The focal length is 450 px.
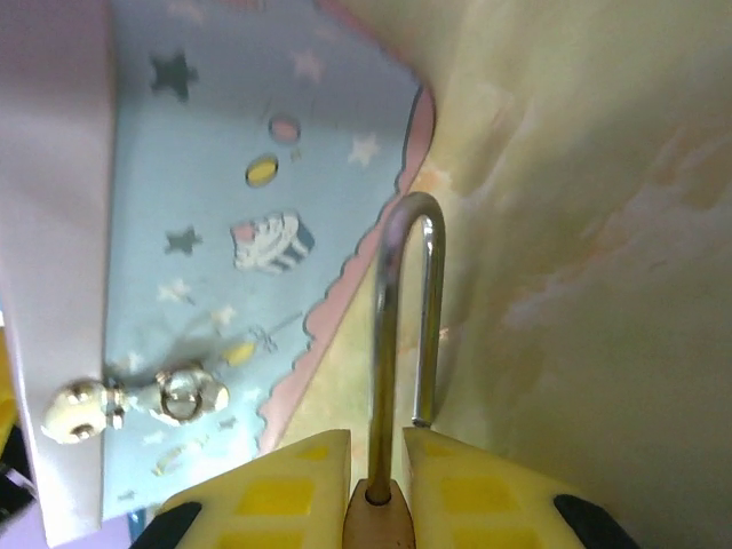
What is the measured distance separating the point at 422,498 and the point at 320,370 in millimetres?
80

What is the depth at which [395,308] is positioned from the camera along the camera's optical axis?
0.075 m

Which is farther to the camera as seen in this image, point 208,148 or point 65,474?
point 65,474

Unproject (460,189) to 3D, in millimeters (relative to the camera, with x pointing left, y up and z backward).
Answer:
(-18, 17, -88)

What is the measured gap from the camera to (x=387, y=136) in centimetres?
8.4

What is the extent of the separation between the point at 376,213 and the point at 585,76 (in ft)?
0.150

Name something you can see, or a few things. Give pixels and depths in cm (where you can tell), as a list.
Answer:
- padlock [375,517]: 7.4 cm
- pastel cartoon tin [195,229]
- small gold-coloured clasp [137,400]
- silver shackle [386,332]: 7.5 cm

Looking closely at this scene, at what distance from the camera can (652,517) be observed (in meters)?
0.063

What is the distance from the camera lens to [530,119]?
0.075 m

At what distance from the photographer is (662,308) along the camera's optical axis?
0.060 meters

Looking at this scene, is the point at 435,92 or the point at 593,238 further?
the point at 435,92

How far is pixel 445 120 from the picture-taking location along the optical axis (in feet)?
0.296

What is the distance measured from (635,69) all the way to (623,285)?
0.099 ft

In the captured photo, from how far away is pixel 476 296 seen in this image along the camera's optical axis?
8.7cm

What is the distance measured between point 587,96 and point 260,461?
3.11 inches

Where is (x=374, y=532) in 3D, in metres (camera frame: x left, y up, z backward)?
(-0.001, -0.043, -0.073)

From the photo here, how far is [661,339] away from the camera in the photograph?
0.061m
